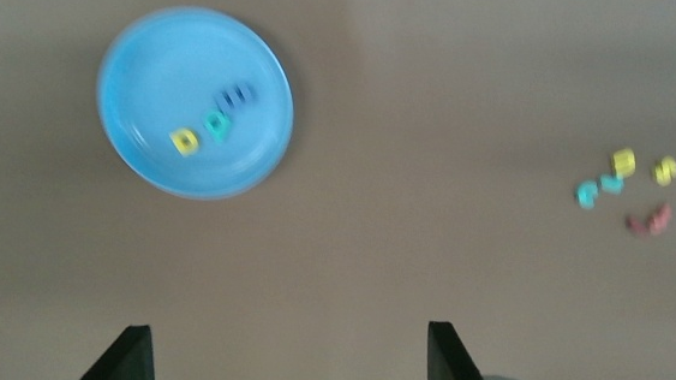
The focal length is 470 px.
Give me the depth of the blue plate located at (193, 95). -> It's roughly 19.6 in from the lens.
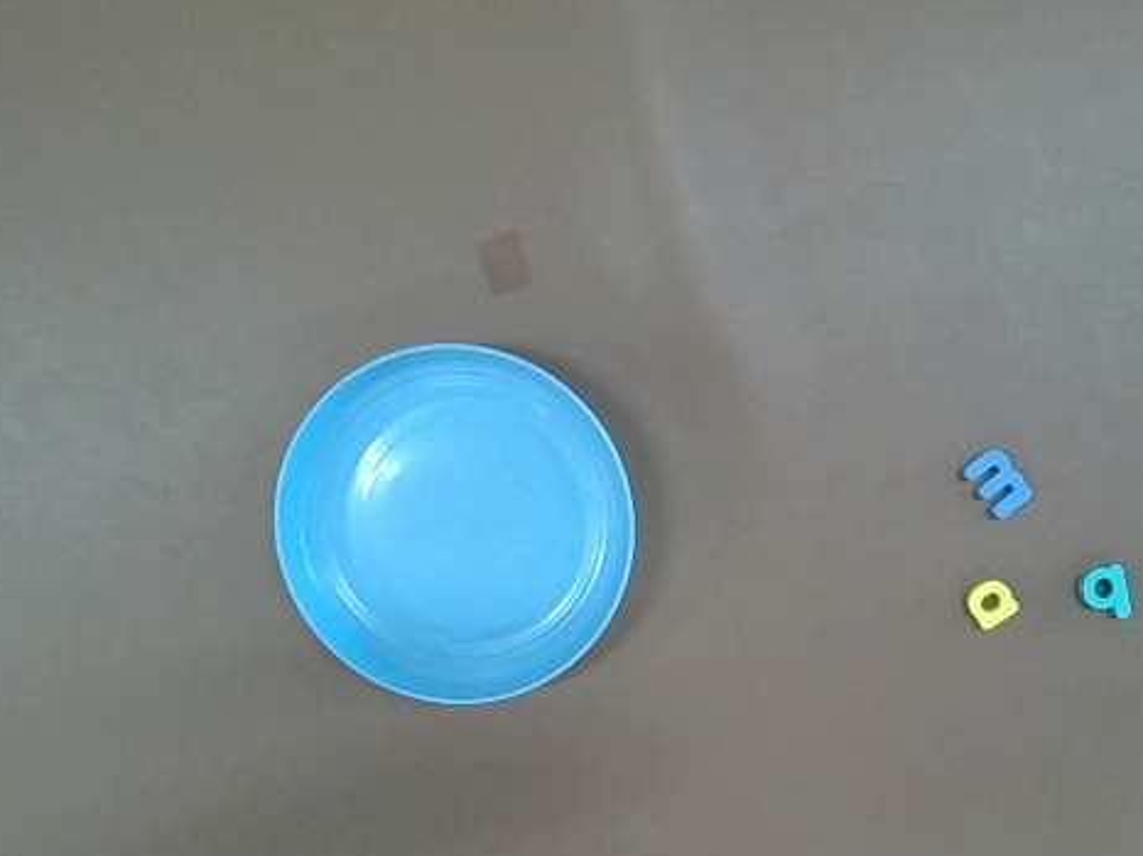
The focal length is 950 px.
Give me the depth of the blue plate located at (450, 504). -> It's roughly 21.1 in from the lens.
